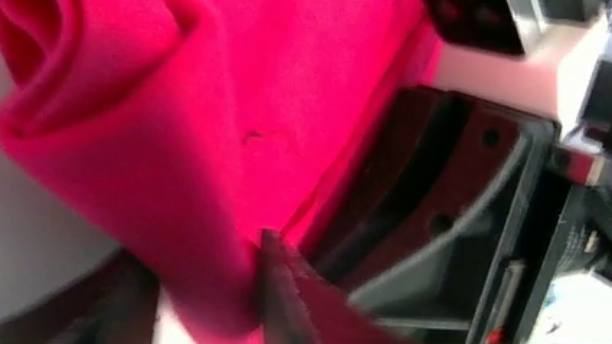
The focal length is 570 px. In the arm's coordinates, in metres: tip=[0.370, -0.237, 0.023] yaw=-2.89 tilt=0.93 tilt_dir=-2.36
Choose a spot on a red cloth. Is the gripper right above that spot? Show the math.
Red cloth: at (206, 66)
Where the gripper would land: (208, 238)
Offset right in the image ≈ -0.014 m
Offset up in the image ≈ 0.052 m
Image right, in the arm's axes = (cos(yaw), sin(yaw)) = (cos(-2.89), sin(-2.89)) = (-0.969, -0.249)
Image up, in the arm's axes = (-sin(yaw), cos(yaw)) = (0.249, -0.969)
Move = offset right * image right + offset up * image up = -0.014 * (-0.969, -0.249) + 0.052 * (0.249, -0.969) = (0.027, -0.047) m
New position = tip + move = (0.370, -0.237) + (0.027, -0.047) = (0.397, -0.284) m
Length of the move = sqrt(0.027^2 + (-0.047)^2) = 0.054 m
Lined up (within 0.02 m)? 0.054 >= 0.02, so no
